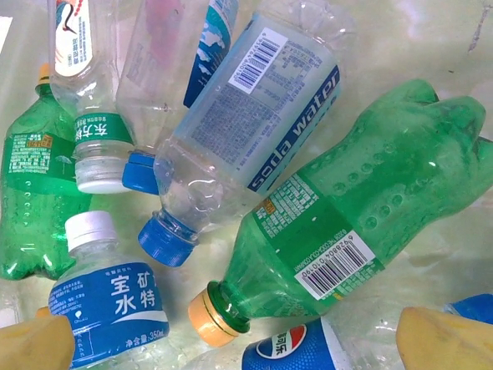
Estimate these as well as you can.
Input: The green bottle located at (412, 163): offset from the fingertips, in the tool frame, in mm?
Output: Right: 74mm, up: 31mm, forward: 58mm
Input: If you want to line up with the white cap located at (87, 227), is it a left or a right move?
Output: Left
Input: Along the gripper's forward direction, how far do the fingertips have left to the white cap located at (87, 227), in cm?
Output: 10.9cm
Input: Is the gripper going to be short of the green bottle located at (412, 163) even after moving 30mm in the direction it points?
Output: Yes
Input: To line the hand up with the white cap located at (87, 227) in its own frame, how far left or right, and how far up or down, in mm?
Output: Left: 90mm, down: 29mm
